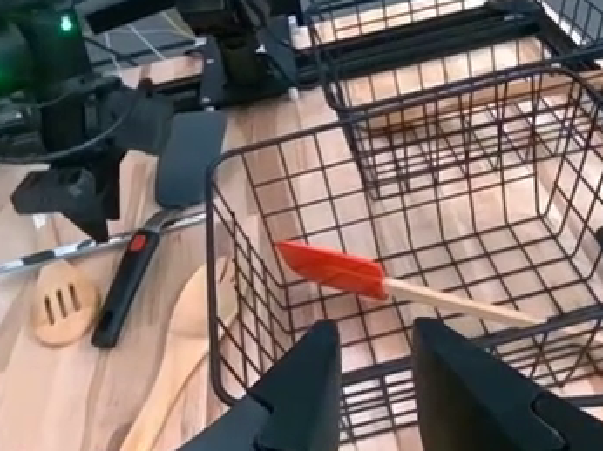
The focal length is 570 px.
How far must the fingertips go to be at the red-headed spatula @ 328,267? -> About 12.2 inches.
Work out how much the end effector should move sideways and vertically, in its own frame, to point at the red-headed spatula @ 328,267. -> 0.5 inches left / 4.3 inches down.
